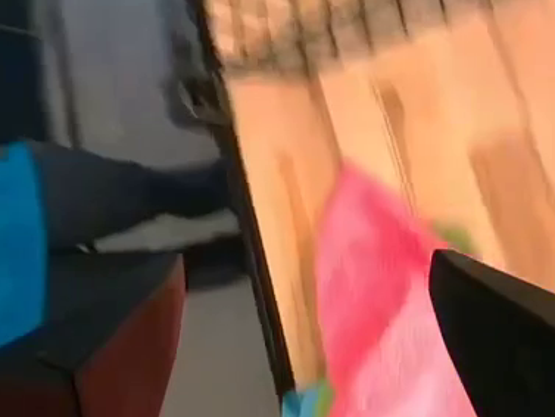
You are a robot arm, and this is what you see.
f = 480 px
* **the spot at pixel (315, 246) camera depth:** 36.9 cm
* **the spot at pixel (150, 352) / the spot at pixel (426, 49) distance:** 31.0 cm
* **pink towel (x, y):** (392, 336)
